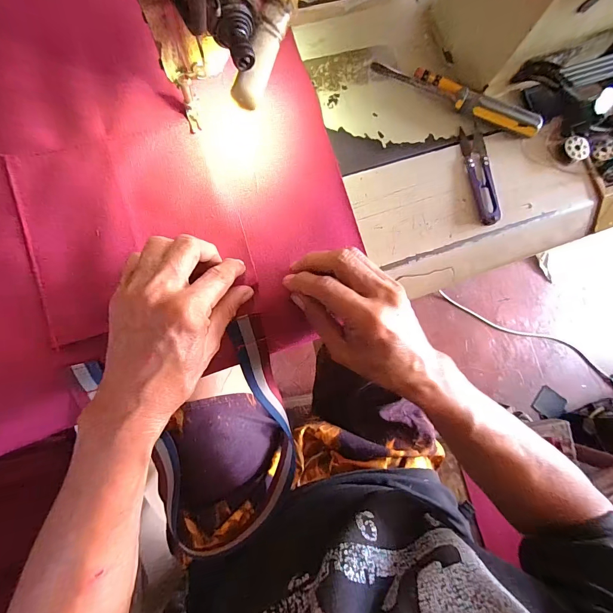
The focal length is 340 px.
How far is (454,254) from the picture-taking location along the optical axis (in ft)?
1.07

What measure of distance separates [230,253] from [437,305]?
0.97 m

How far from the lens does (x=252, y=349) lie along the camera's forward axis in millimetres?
307

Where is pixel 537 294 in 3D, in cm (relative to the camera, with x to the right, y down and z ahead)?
(78.9, -4.2, 116.8)

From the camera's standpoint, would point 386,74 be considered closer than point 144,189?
No

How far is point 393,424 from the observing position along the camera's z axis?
1.423 ft

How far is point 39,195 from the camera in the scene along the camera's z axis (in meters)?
0.28

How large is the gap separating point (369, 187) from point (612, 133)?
0.26 metres

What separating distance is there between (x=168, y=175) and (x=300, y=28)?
20.0cm

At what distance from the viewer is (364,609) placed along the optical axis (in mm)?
238

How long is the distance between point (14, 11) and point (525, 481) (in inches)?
24.06

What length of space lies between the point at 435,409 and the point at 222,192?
25.4 centimetres

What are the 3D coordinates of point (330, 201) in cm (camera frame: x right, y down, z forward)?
(2.2, -9.7, 31.3)

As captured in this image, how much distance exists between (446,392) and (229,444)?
248 mm

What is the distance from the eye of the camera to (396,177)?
32.1 centimetres

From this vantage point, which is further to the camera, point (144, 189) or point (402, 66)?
point (402, 66)

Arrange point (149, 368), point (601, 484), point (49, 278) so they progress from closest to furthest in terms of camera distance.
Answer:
point (149, 368) → point (49, 278) → point (601, 484)

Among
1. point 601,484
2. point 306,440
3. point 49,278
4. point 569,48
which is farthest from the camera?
point 601,484

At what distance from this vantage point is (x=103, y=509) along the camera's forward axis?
0.22 meters

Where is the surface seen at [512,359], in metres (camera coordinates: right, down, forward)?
(0.685, 0.175, 1.134)

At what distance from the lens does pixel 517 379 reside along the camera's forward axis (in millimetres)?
1127

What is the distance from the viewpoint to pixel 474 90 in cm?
34.2

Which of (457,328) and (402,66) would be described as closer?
(402,66)
